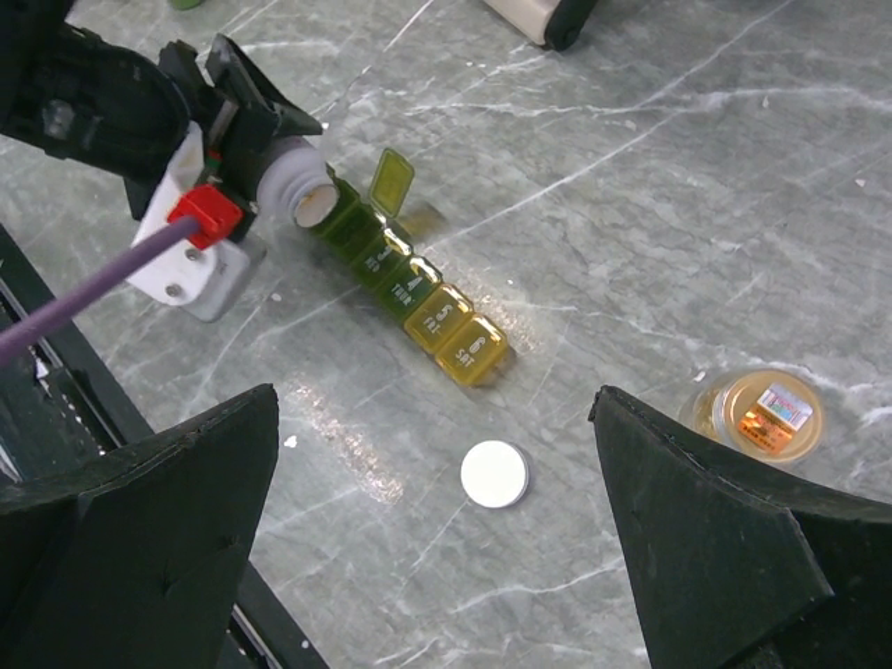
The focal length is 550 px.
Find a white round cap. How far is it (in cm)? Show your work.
Pixel: (495, 474)
Edge pixels: (460, 475), (530, 475)
Apparent size = 530 - 460 = 70 px
Actual size ≈ 4.1 cm
Depth = focal length × actual size / apparent size = 550 × 4.1 / 70 = 32.2 cm
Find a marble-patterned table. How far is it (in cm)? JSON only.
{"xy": [669, 167], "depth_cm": 35.6}
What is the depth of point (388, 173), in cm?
36.2
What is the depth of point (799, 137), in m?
0.34
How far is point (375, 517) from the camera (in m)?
0.34
